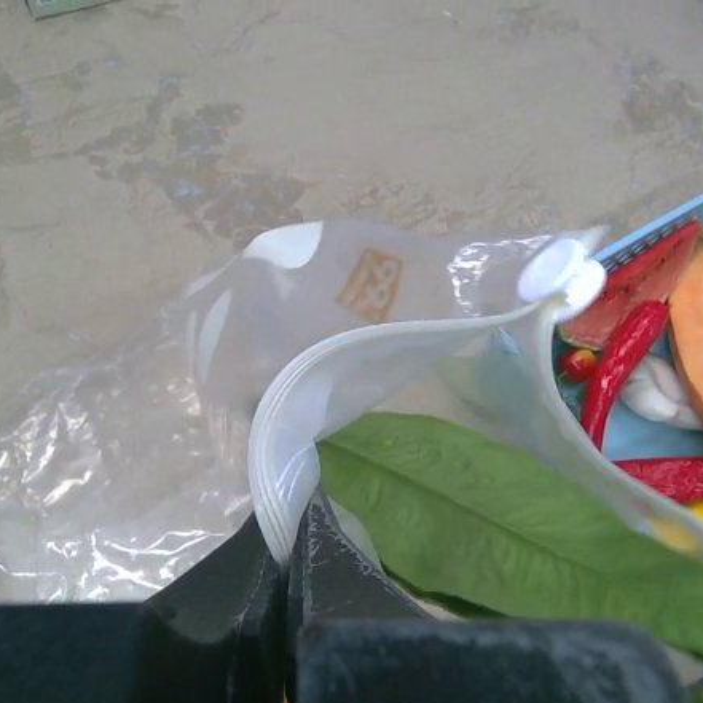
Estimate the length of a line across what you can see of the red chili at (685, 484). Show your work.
True span ≈ 2.8 cm
Opposite edges: (685, 458), (685, 501)
Apparent span = 501 − 458 = 43 px
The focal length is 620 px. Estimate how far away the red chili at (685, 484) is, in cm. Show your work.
Depth = focal length × true span / apparent span = 620 × 2.8 / 43 = 40.4 cm
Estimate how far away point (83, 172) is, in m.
0.46
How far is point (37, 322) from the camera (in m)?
0.42
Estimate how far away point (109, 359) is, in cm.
41.8
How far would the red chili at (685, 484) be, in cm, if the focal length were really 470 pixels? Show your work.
Depth = focal length × true span / apparent span = 470 × 2.8 / 43 = 30.6 cm
